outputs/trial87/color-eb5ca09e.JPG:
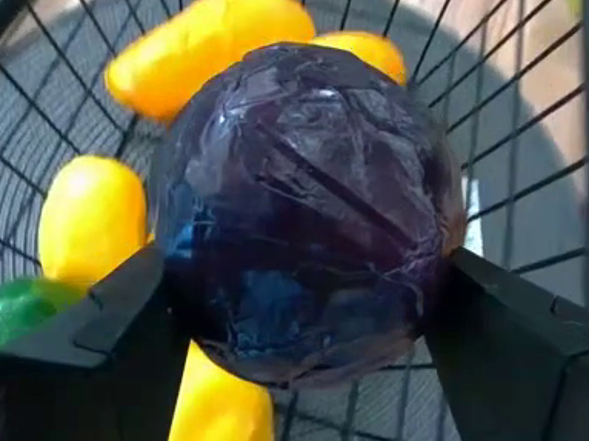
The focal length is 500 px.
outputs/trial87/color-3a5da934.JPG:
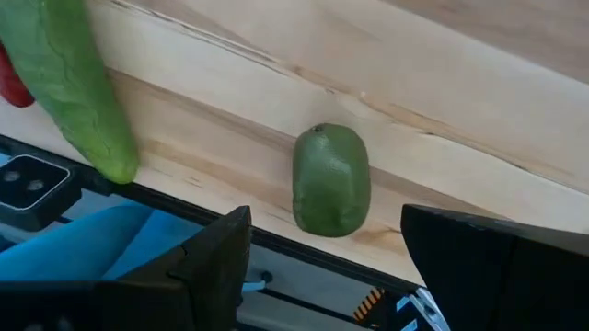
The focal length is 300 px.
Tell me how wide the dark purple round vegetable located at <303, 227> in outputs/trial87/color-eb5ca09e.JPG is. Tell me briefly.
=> It's about 54mm across.
